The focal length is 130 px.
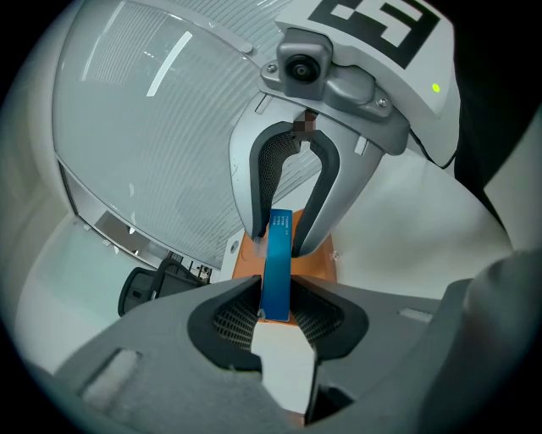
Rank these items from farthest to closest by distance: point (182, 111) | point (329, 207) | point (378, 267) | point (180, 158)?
point (180, 158), point (182, 111), point (378, 267), point (329, 207)

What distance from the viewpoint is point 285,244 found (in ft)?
0.262

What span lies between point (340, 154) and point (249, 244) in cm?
33.3

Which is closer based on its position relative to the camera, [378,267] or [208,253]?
[378,267]

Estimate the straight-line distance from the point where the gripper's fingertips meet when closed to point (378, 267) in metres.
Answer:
0.199

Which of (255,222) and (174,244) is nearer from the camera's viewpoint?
(255,222)

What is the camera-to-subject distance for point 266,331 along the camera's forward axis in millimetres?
257

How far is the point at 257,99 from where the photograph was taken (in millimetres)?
92

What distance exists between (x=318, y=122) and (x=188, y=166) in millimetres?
527

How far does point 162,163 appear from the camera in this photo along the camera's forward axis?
413mm

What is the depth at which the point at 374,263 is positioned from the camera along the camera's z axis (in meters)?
0.188

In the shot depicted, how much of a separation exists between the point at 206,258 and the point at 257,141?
1019 mm

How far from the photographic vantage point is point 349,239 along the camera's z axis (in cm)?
24.5

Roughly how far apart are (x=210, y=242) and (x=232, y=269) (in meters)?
0.346

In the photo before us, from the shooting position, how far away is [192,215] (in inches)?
24.15

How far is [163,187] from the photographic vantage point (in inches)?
19.24

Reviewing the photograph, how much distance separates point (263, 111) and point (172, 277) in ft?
2.934

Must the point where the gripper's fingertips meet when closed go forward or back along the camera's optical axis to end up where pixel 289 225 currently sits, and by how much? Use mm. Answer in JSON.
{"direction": "back", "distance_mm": 22}

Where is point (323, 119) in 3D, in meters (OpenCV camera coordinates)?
(0.043, -0.080, 0.087)

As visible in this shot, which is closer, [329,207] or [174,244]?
[329,207]

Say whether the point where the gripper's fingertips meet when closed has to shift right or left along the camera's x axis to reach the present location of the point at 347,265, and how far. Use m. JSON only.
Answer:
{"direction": "right", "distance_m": 0.142}

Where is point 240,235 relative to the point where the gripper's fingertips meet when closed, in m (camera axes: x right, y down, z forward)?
(-0.168, 0.047, 0.520)

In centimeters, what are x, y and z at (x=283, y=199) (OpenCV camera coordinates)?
(4.8, -6.6, 52.5)

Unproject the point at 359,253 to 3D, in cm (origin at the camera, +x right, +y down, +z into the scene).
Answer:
(17.2, 7.6, 21.6)

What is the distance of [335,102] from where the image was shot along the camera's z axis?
0.076m

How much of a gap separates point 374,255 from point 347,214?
0.113 metres

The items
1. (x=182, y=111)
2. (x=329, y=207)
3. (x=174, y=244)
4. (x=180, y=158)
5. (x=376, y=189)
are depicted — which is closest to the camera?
(x=329, y=207)
